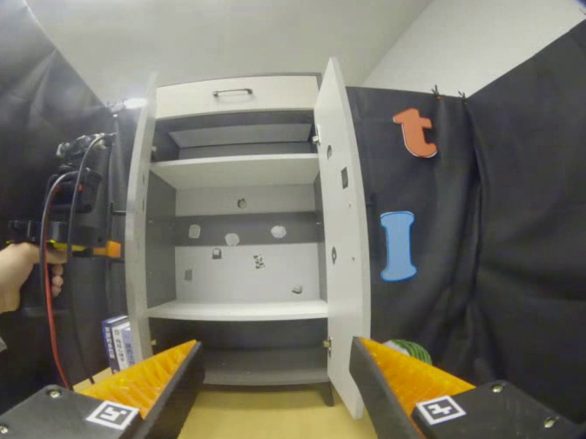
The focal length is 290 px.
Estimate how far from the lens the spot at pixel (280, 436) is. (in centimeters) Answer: 51.7cm
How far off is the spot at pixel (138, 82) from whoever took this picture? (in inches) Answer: 80.4in
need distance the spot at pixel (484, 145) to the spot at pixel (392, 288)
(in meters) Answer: 0.870m
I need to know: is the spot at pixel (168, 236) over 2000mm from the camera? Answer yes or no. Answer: no
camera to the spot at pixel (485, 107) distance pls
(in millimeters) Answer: 1019mm
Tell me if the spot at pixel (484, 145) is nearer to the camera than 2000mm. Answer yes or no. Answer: yes
